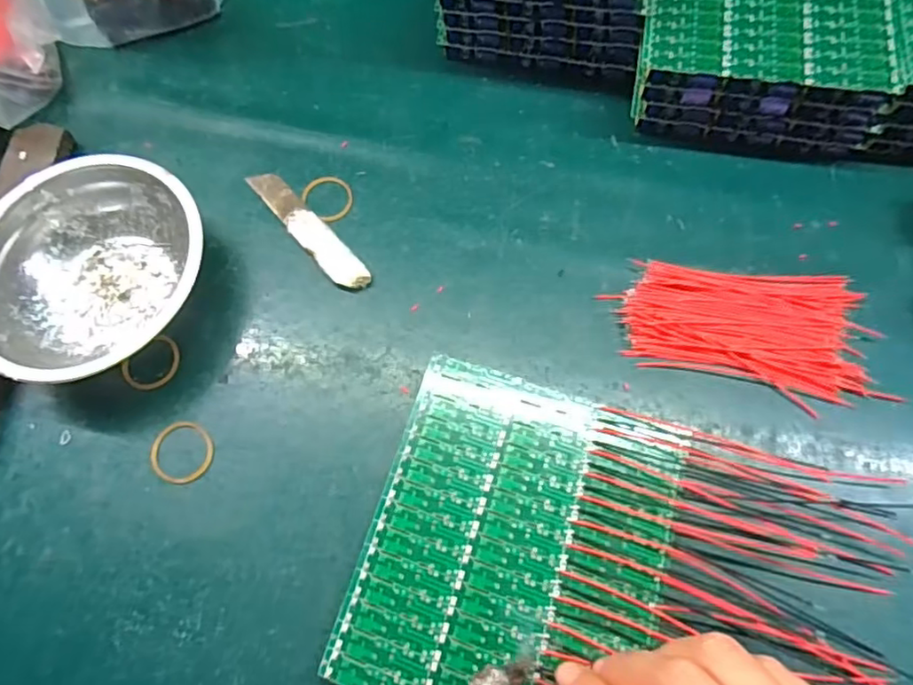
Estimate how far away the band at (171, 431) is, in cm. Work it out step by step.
Edge pixels: (149, 453), (215, 453)
True size across the view ≈ 3.3 cm
Size in pixels = 215 − 149 = 66 px
Focal length ≈ 610 px
Distance from the camera = focal length × true size / size in pixels = 610 × 3.3 / 66 = 30.5 cm
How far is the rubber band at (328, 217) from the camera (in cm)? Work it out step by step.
Edge pixels: (312, 180), (347, 215)
True size across the view ≈ 3.0 cm
Size in pixels = √((347 − 312)² + (215 − 180)²) = 49 px
Distance from the camera = focal length × true size / size in pixels = 610 × 3.0 / 49 = 37.3 cm
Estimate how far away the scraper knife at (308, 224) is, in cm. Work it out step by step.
Edge pixels: (259, 174), (362, 288)
True size across the view ≈ 9.0 cm
Size in pixels = √((362 − 259)² + (288 − 174)²) = 154 px
Distance from the camera = focal length × true size / size in pixels = 610 × 9.0 / 154 = 35.6 cm
